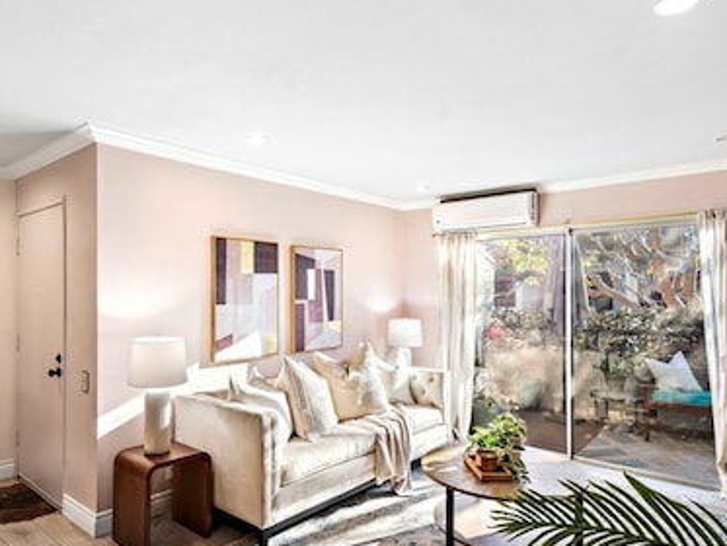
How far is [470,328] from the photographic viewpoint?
5034 millimetres

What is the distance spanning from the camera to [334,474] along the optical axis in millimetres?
3278

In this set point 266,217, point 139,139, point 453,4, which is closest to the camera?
point 453,4

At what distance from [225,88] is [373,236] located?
2.91 m

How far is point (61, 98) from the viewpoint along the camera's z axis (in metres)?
2.62

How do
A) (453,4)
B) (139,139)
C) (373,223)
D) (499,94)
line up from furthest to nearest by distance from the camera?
(373,223) > (139,139) > (499,94) > (453,4)

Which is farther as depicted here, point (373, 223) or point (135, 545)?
point (373, 223)

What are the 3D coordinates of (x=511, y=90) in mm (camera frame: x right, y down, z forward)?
(712, -874, 2592)

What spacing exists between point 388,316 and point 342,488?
237 cm

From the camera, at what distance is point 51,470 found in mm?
3469

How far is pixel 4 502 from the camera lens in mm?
3450

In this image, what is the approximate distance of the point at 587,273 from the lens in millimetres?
4461

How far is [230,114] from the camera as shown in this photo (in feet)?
9.37

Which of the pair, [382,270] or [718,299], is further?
[382,270]

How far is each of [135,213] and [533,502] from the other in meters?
2.95

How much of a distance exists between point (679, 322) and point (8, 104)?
463 cm

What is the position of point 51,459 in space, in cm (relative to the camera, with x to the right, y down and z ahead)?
(-213, 127, 347)

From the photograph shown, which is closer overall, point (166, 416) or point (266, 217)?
point (166, 416)

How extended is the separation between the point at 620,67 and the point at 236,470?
2.79 m

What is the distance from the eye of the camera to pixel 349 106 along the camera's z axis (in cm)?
277

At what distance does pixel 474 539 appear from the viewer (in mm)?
2708

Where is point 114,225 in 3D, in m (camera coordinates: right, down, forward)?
(-1.52, -0.28, 3.17)

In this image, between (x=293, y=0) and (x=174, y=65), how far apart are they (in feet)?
2.46
